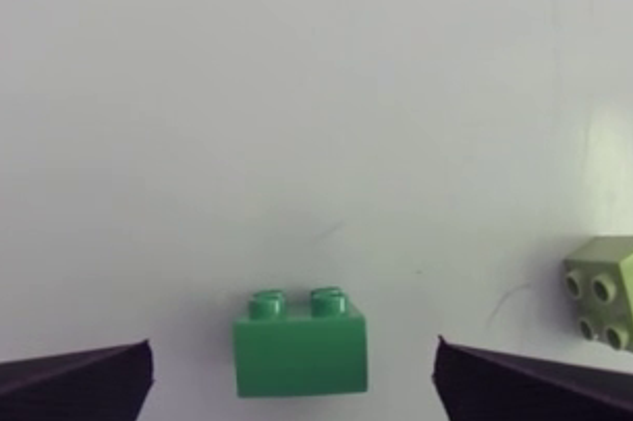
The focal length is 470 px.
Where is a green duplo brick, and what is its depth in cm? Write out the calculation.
Pixel: (299, 345)
Edge pixels: (232, 345), (365, 340)
Size in the image = sqrt((365 - 232)^2 + (345 - 340)^2) = 133 px
Real size ≈ 3.1 cm
Distance from the camera = focal length * real size / size in the image = 470 * 3.1 / 133 = 11.0 cm
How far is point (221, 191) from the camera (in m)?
0.140
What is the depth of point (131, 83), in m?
0.141
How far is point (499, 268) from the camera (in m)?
0.139
